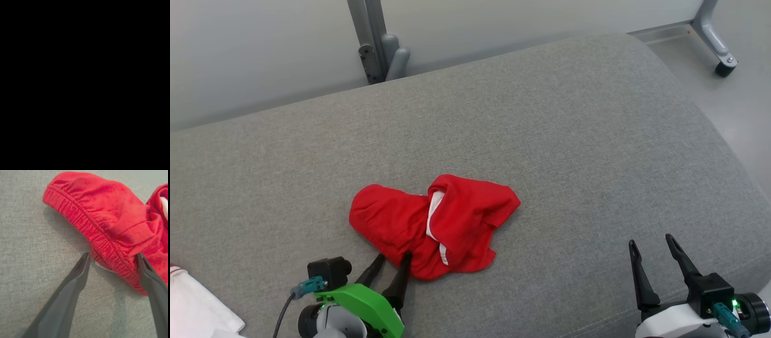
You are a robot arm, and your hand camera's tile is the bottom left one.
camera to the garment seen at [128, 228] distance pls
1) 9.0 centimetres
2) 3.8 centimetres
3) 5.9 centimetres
1) 9.0 centimetres
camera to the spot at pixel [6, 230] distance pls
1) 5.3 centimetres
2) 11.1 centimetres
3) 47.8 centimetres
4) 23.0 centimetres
2) 11.1 centimetres
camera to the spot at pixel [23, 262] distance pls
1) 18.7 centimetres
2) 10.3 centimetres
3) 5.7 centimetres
2) 10.3 centimetres
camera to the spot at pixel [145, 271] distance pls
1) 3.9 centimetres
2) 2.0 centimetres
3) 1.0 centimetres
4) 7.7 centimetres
4) 7.7 centimetres
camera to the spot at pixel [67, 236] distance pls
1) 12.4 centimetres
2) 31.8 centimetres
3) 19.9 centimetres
1) 12.4 centimetres
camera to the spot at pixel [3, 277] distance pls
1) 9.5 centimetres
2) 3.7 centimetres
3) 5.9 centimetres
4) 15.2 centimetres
1) 9.5 centimetres
